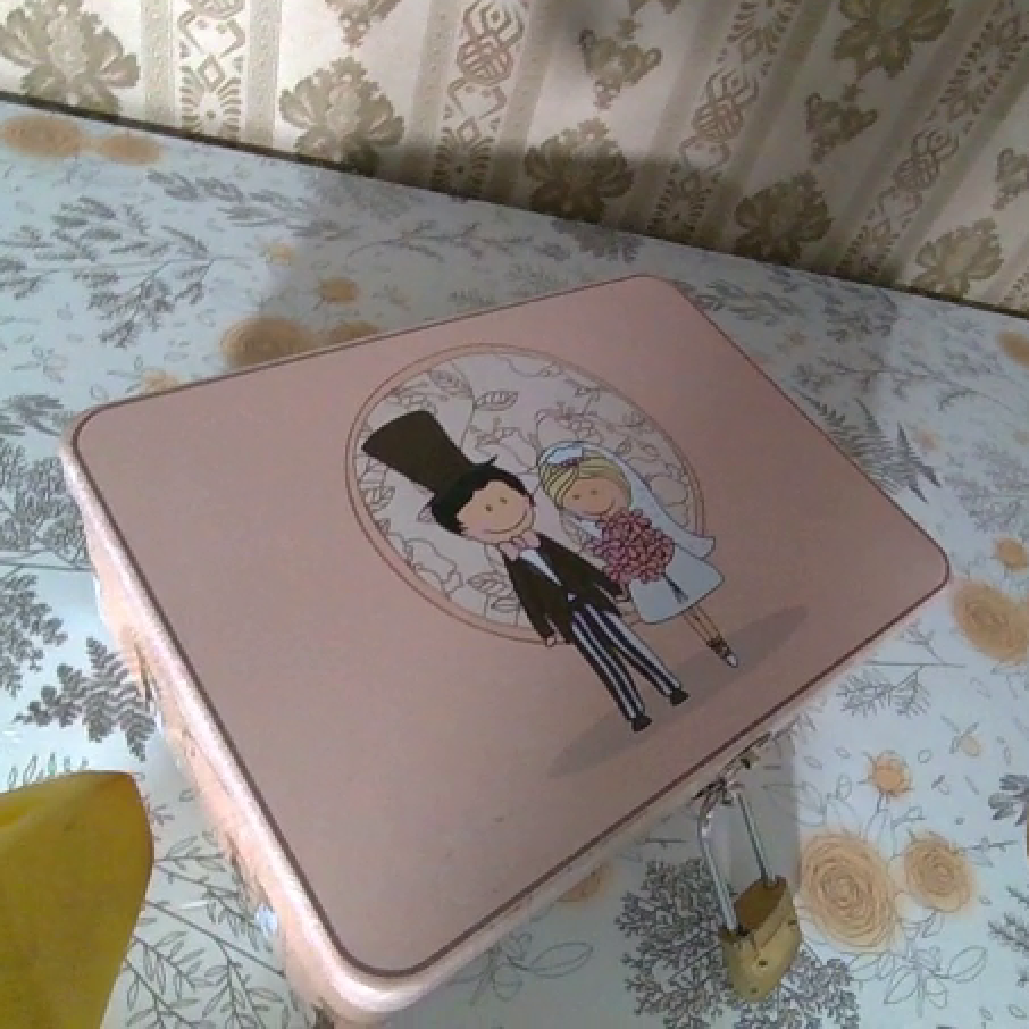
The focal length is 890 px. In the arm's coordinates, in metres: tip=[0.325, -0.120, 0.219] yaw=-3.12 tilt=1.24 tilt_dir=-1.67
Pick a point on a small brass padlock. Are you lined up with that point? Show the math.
Small brass padlock: pixel (757, 927)
Spot straight below the gripper: below the picture
Offset right in the picture ≈ 0.113 m
Offset up in the picture ≈ 0.049 m
Picture right, in the arm's axes = (cos(yaw), sin(yaw)) = (cos(-3.12), sin(-3.12)) = (-1.000, -0.022)
Picture up, in the arm's axes = (-sin(yaw), cos(yaw)) = (0.022, -1.000)
Move = offset right × picture right + offset up × picture up = 0.113 × (-1.000, -0.022) + 0.049 × (0.022, -1.000) = (-0.112, -0.051) m
New position = tip + move = (0.325, -0.120) + (-0.112, -0.051) = (0.213, -0.171) m
Distance to move = √((-0.112)² + (-0.051)²) = 0.123 m
Lined up (within 0.02 m)? 0.123 ≥ 0.02, so no
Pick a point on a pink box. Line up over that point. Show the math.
Pink box: pixel (473, 621)
Spot straight below the gripper: below the picture
Offset right in the picture ≈ 0.006 m
Offset up in the picture ≈ 0.101 m
Picture right, in the arm's axes = (cos(yaw), sin(yaw)) = (cos(-3.12), sin(-3.12)) = (-1.000, -0.022)
Picture up, in the arm's axes = (-sin(yaw), cos(yaw)) = (0.022, -1.000)
Move = offset right × picture right + offset up × picture up = 0.006 × (-1.000, -0.022) + 0.101 × (0.022, -1.000) = (-0.004, -0.101) m
New position = tip + move = (0.325, -0.120) + (-0.004, -0.101) = (0.321, -0.221) m
Distance to move = √((-0.004)² + (-0.101)²) = 0.101 m
Lined up before moving (within 0.02 m)? 0.101 ≥ 0.02, so no
